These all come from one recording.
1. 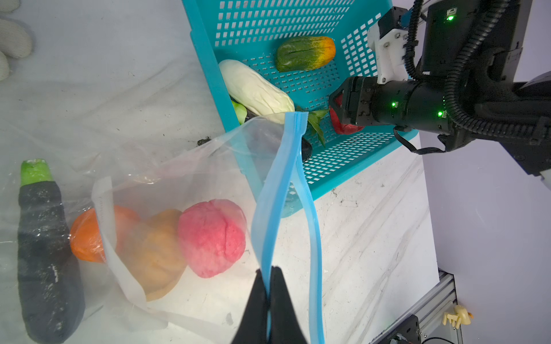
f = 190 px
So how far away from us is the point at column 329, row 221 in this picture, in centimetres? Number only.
38.4
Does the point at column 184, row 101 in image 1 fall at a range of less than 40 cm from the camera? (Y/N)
Y
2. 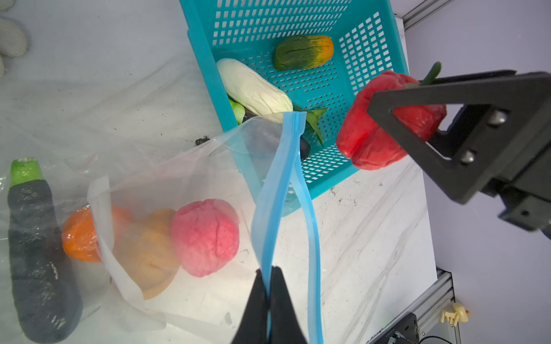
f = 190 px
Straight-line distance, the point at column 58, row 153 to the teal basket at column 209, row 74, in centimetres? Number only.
18.9
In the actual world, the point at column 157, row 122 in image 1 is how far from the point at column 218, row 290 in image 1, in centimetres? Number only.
23.6
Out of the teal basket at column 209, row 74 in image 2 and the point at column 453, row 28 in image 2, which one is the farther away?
point at column 453, row 28 in image 2
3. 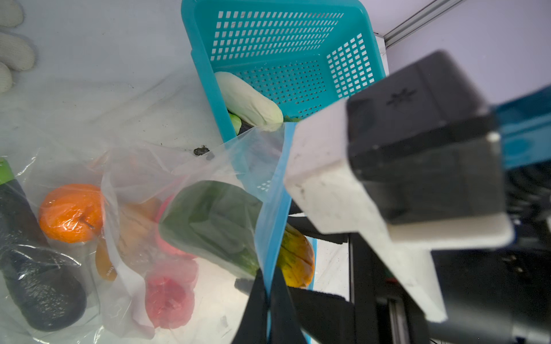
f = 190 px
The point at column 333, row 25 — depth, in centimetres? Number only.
37.4
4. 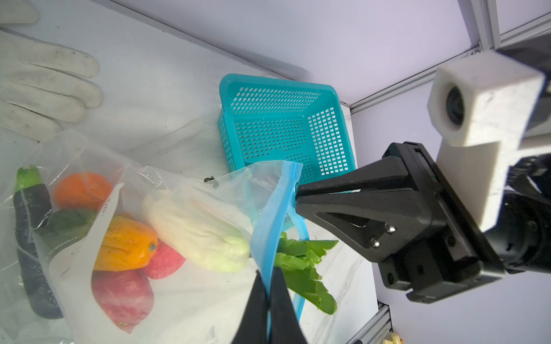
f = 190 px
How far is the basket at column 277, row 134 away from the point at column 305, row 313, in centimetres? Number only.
42.0
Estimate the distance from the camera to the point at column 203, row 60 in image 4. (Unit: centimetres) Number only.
40.7
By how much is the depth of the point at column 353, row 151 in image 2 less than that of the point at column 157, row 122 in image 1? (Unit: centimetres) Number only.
8.7
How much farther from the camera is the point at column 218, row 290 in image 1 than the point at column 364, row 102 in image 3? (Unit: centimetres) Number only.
23.0
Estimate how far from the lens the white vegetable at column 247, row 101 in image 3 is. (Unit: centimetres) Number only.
29.0
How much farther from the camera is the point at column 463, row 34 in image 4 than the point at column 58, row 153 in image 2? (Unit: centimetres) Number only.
26.8
